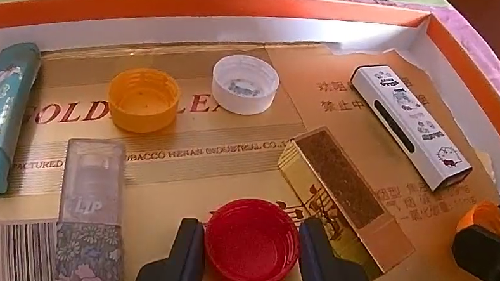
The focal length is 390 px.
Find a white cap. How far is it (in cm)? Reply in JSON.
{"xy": [246, 84], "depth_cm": 17.4}
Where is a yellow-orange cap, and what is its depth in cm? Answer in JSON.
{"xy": [144, 101], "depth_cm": 15.7}
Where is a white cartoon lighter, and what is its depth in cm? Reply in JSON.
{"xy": [410, 124], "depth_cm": 17.8}
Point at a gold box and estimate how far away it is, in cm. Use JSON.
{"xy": [343, 196], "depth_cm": 13.1}
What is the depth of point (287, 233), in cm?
12.6
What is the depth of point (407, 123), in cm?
17.8
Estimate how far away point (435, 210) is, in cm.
16.2
